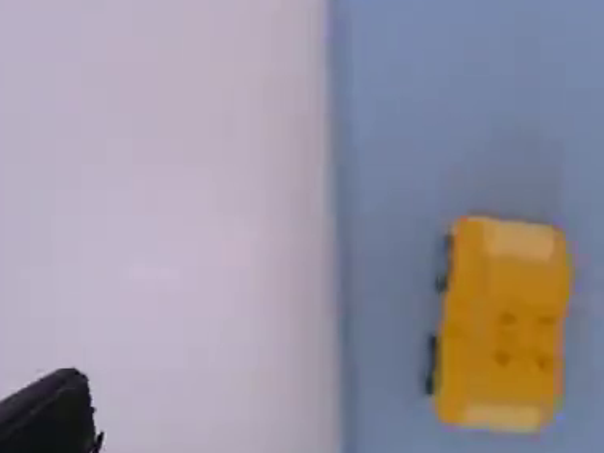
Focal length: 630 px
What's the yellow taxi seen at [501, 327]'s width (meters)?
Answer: 0.056
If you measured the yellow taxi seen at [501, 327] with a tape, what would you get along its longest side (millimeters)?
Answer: 93
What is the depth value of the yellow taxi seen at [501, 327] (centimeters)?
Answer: 26.4
